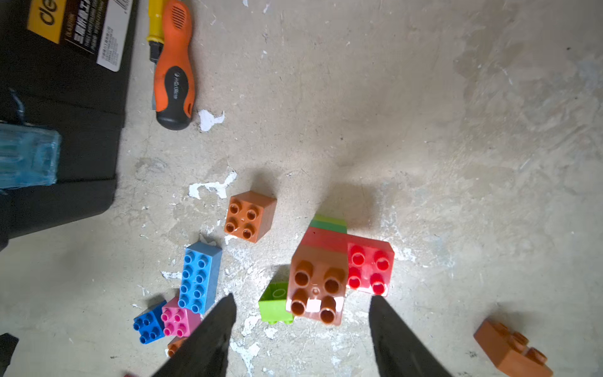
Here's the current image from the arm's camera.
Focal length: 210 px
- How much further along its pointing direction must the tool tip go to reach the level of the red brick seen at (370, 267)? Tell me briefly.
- Still 4.7 cm.
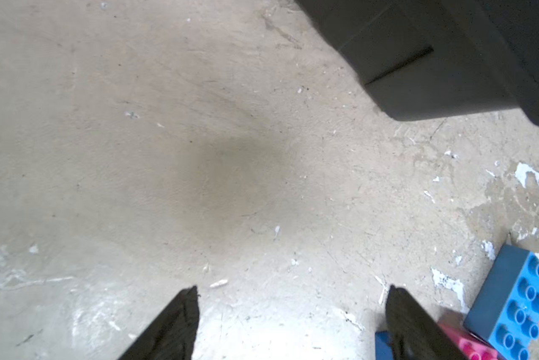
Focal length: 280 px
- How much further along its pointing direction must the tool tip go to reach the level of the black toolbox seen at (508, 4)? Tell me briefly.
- Still 2.2 cm.
